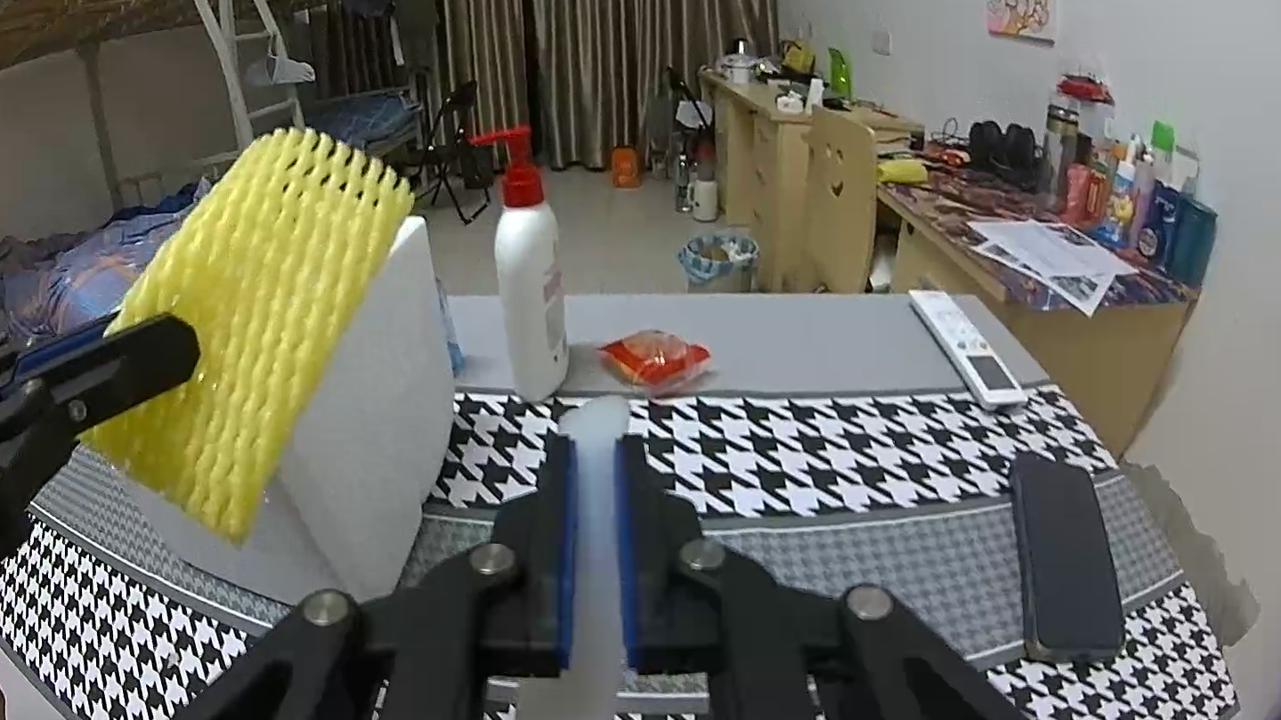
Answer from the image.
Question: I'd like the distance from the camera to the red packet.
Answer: By my estimate, the red packet is 41.7 cm from the camera.

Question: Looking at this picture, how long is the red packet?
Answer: The span of the red packet along its longest direction is 7.6 cm.

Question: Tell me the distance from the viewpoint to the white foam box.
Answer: The scene depth at the white foam box is 26.0 cm.

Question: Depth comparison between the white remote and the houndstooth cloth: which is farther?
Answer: Seen from the camera, of the white remote and the houndstooth cloth the further one is the white remote.

